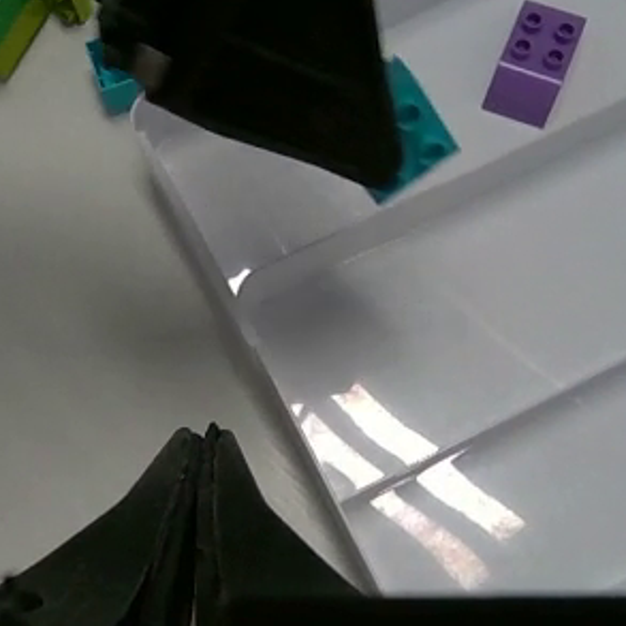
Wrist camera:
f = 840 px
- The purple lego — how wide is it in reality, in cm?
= 3.0
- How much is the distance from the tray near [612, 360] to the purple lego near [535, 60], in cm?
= 14.8
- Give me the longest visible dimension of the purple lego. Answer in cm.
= 5.7
